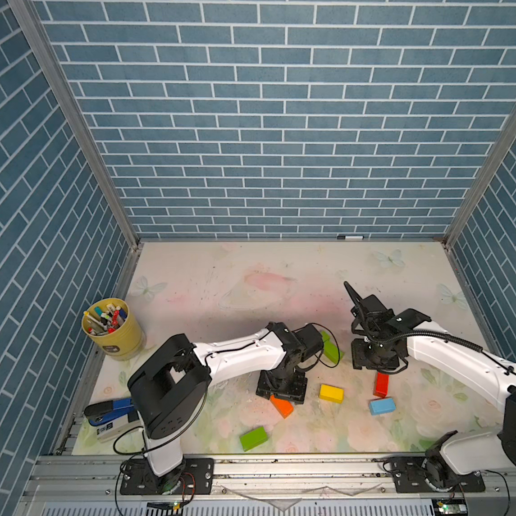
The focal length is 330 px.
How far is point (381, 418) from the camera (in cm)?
83.8
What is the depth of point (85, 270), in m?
0.978
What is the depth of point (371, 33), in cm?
76.4
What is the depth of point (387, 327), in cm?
62.2
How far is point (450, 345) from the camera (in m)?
0.541
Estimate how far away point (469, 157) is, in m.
1.017
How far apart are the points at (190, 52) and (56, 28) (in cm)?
30.0
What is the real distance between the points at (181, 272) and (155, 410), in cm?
72.8
